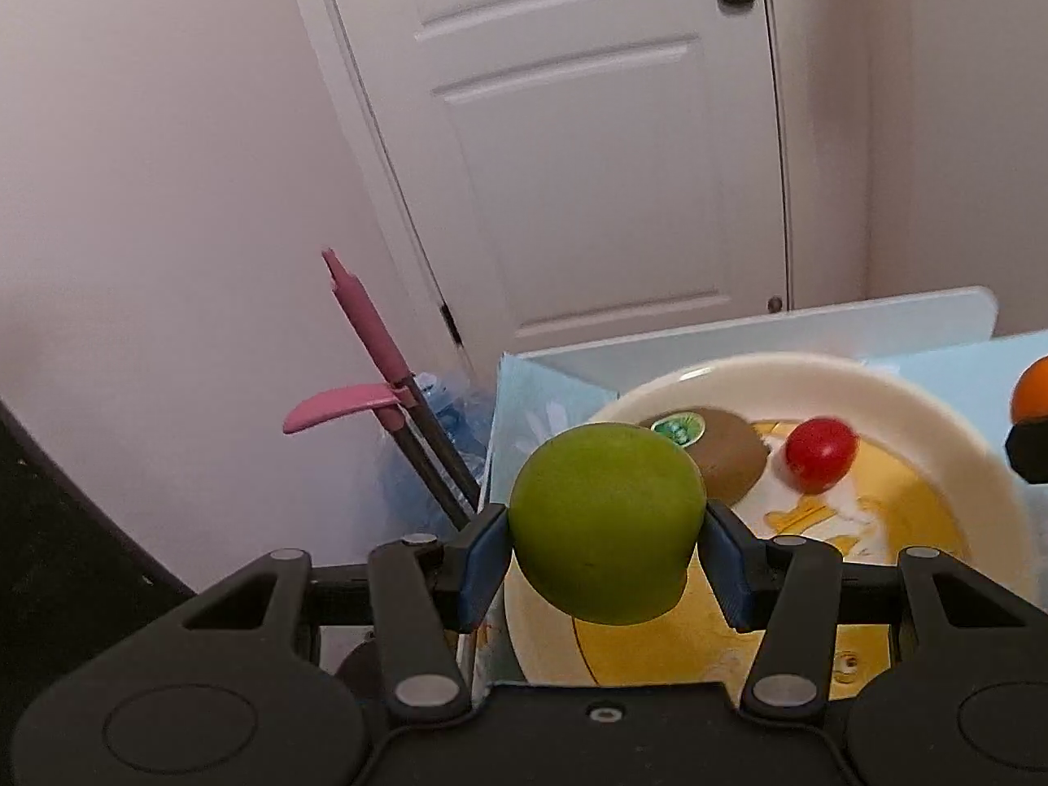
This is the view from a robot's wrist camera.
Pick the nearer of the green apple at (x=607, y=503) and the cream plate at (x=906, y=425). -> green apple
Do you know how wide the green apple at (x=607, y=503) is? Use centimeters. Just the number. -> 4.4
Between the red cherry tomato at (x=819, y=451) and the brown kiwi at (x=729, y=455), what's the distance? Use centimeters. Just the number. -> 3.9
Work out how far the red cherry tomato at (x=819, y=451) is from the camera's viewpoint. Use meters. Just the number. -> 0.241
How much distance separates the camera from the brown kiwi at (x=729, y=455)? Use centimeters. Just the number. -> 24.1
